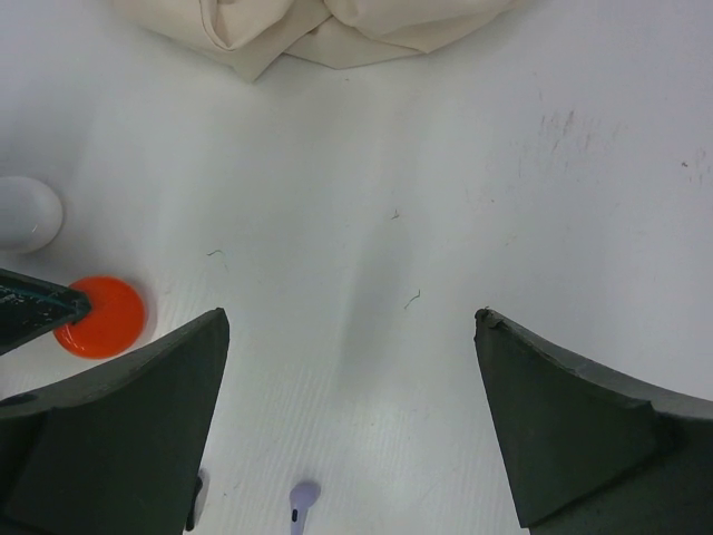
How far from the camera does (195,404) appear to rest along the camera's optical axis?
12.0 centimetres

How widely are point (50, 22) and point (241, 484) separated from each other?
13.39 inches

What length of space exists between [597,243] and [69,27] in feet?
1.33

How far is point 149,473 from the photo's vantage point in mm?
93

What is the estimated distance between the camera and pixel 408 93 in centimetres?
31.8

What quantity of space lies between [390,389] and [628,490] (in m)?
0.22

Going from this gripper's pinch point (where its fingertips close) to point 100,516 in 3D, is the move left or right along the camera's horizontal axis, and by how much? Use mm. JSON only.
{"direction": "left", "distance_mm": 44}

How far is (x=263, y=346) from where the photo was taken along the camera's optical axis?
28.0 centimetres

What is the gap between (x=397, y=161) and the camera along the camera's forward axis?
0.31m

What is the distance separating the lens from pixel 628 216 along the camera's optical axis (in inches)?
12.46

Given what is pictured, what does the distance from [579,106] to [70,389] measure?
0.36 m

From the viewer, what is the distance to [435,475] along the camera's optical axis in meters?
0.28

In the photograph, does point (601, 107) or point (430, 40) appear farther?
point (601, 107)

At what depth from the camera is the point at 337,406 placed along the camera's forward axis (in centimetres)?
27.8

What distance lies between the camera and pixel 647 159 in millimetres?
325

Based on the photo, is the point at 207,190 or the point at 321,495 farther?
the point at 207,190

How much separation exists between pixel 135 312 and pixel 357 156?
176mm

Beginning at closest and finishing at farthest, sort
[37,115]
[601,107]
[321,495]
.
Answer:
1. [321,495]
2. [37,115]
3. [601,107]

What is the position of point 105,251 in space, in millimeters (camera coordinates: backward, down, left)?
(-282, -11, 164)

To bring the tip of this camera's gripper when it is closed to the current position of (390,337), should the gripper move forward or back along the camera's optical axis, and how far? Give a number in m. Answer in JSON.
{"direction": "forward", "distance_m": 0.139}

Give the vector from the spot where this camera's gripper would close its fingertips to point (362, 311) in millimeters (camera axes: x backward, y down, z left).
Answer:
(-140, 11, -6)

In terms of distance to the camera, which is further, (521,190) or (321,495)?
(521,190)

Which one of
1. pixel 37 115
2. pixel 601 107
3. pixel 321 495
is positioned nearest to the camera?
pixel 321 495

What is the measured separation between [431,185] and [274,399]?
0.18 meters

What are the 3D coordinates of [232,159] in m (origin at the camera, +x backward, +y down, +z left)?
(-0.298, -0.075, 0.085)

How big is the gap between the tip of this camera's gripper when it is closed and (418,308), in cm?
15.0

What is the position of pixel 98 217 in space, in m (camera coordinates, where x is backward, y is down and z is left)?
(-0.285, -0.034, 0.170)
